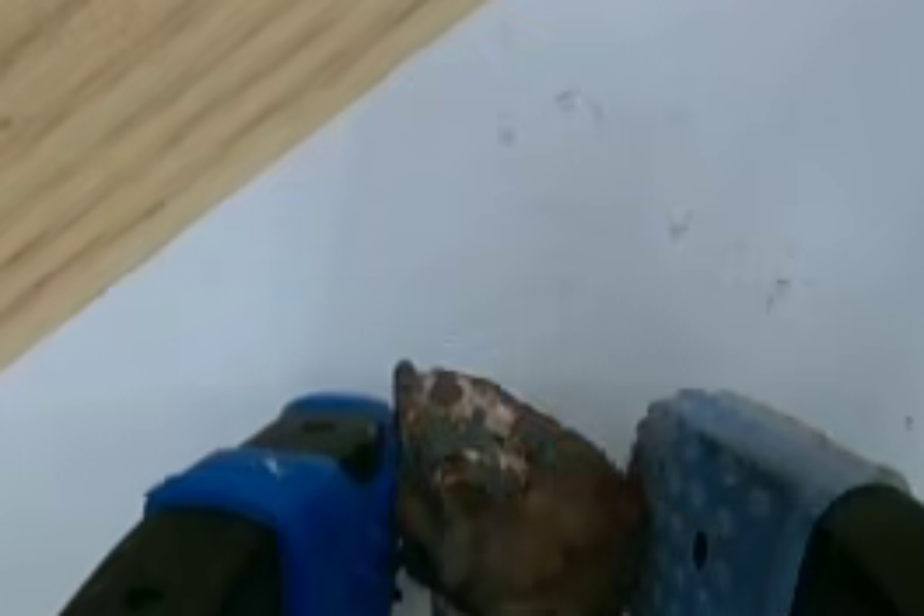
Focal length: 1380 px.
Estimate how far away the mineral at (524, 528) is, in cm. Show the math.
Physical size ≈ 2.3 cm
Edge pixels: (397, 528), (645, 528)
Size in the image = 645 - 397 = 248 px
Depth = focal length × physical size / size in the image = 1380 × 2.3 / 248 = 12.8 cm
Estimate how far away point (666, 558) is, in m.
0.126
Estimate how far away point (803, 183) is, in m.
0.112
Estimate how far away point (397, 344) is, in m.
0.116
